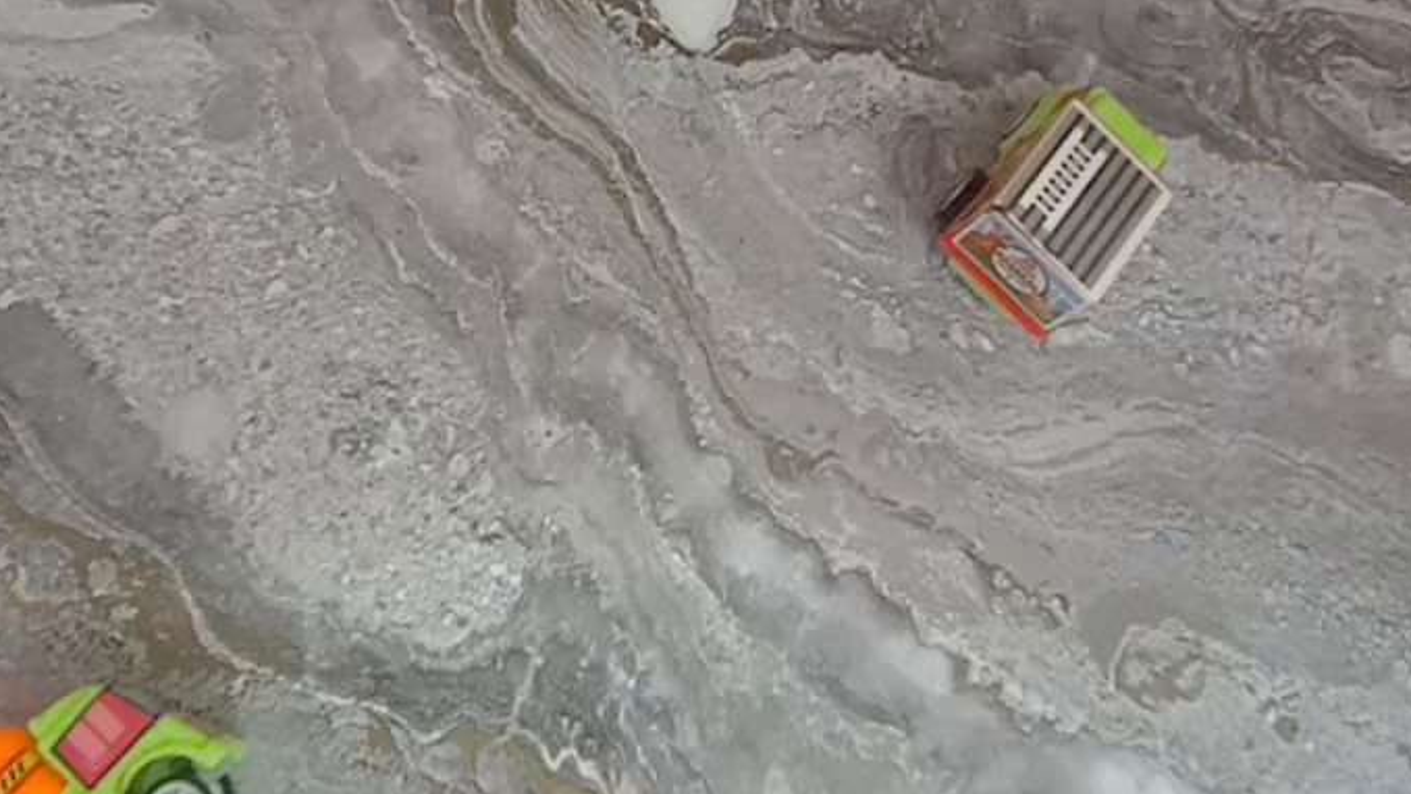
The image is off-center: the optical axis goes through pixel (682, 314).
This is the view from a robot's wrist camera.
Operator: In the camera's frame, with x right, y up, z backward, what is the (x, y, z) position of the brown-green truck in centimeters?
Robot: [7.0, 1.7, -26.1]
